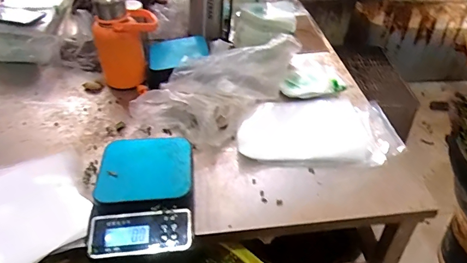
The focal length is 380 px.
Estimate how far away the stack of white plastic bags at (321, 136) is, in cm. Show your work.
Opposite edges: (236, 137), (404, 143)
Real span ~ 36.2 cm
Apparent span = sqrt((404 - 236)**2 + (143 - 137)**2) = 168 px
Distance from the camera = focal length * real span / apparent span = 380 * 36.2 / 168 = 81.9 cm
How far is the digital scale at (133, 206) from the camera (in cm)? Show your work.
Opposite edges: (139, 138), (139, 256)
Real span ~ 19.0 cm
Apparent span = 256 - 138 = 118 px
Distance from the camera = focal length * real span / apparent span = 380 * 19.0 / 118 = 61.2 cm
